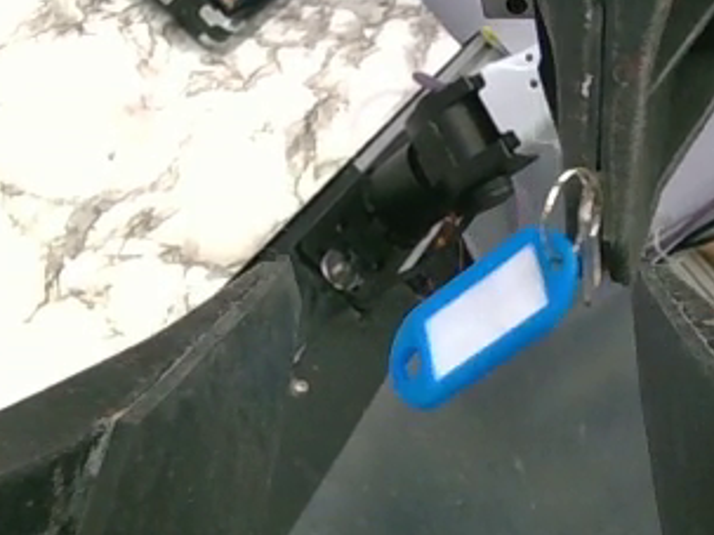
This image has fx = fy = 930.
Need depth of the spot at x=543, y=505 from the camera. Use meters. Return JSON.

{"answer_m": 0.70}

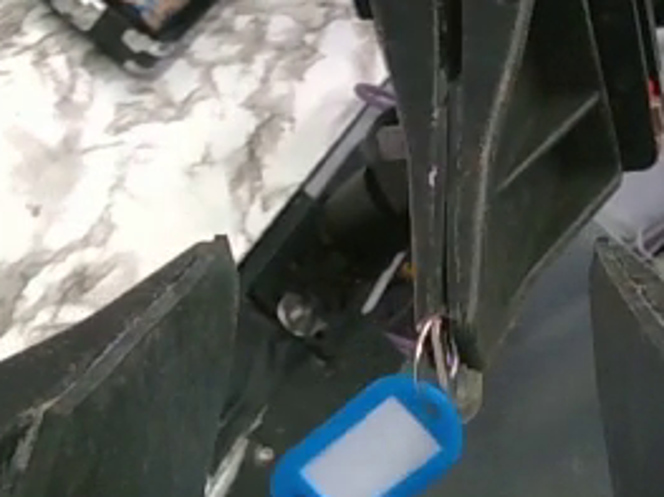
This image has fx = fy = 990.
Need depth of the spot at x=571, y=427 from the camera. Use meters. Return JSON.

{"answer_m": 0.77}

